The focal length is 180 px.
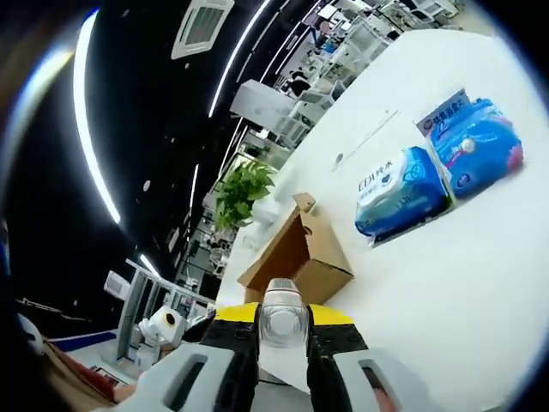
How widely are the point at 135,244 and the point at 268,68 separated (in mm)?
6590

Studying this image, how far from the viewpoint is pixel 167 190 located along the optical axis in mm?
3629

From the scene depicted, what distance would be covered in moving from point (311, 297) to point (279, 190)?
844 millimetres

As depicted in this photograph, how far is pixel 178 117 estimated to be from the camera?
2.68 meters

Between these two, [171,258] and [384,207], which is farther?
[171,258]

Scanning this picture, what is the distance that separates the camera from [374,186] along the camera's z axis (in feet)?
0.76

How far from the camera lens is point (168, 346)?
0.745ft

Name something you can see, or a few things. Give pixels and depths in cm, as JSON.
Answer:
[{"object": "bottle", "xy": [282, 318], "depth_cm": 9.0}, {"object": "packs", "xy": [403, 192], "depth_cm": 19.1}, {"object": "box", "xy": [300, 253], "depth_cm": 44.7}]

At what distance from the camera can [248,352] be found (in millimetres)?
57

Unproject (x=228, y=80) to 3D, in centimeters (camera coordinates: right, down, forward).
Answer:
(-148.7, -380.0, 360.9)

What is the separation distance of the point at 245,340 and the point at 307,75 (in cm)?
602.5

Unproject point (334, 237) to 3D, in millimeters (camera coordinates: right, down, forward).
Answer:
(104, 33, 367)

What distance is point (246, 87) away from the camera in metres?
4.19

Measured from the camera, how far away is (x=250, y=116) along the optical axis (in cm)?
481.7

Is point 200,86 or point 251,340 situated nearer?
point 251,340

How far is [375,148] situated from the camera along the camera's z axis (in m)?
0.37

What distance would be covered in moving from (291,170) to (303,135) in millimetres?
2517

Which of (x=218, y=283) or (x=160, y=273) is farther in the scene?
(x=160, y=273)
